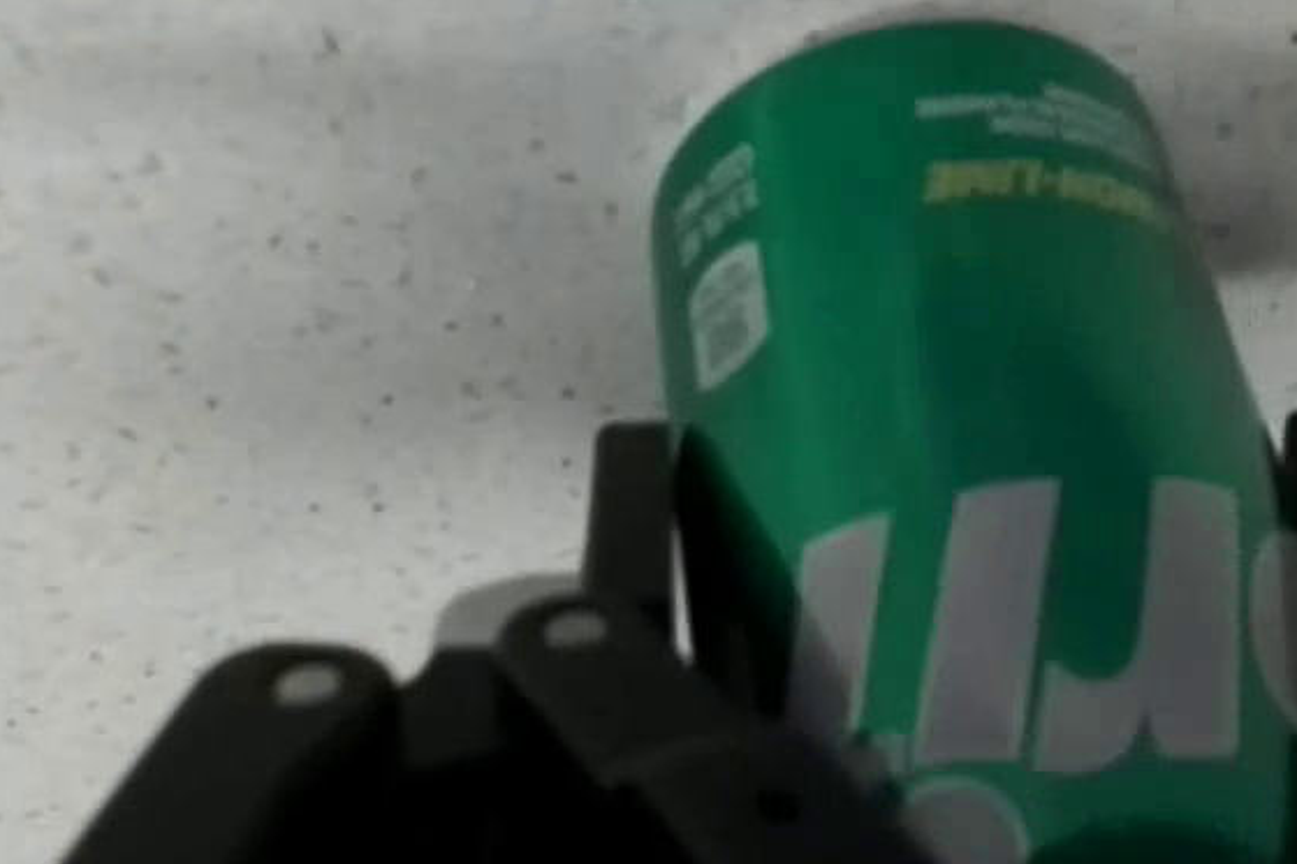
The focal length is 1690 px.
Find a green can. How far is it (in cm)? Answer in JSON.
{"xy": [960, 399], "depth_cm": 13.9}
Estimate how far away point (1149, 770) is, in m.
0.12
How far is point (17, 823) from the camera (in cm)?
29.7
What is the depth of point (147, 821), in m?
0.10
